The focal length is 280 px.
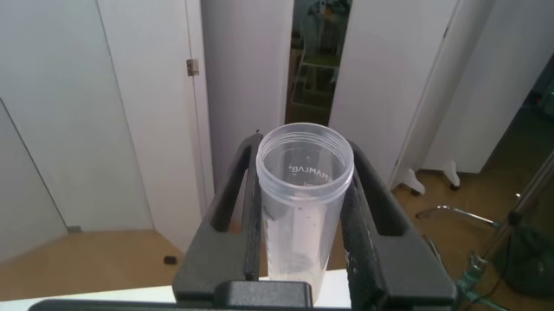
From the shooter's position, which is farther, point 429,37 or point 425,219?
point 425,219

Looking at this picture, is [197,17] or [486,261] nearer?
[197,17]

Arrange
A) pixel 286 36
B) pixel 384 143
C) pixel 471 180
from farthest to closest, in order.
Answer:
pixel 471 180 > pixel 384 143 > pixel 286 36

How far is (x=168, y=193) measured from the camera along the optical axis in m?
1.122

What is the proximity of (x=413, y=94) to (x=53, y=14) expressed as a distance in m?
1.373

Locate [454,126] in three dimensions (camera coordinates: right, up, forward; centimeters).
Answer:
(107.3, 19.3, 166.4)

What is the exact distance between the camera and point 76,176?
118.8 centimetres

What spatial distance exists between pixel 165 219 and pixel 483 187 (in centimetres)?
186.8

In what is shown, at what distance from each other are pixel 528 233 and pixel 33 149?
202.1cm

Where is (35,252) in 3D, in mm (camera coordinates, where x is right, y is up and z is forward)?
(-1095, -430, 1273)

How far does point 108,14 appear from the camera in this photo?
2.736ft

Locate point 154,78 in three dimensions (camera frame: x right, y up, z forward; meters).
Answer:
(-0.359, 0.240, 0.833)

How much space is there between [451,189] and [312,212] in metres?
1.950

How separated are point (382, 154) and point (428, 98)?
343mm

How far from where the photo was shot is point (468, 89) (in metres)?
1.533

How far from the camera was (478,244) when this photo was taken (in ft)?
4.535

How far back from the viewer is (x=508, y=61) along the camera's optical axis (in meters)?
1.431

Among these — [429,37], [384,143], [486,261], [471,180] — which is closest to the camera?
[486,261]

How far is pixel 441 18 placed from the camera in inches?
42.02

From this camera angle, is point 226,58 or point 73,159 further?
point 73,159

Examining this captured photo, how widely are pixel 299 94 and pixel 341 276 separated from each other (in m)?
2.409

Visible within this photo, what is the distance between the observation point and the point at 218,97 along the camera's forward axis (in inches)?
39.59

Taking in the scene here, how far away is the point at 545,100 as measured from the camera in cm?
251.0
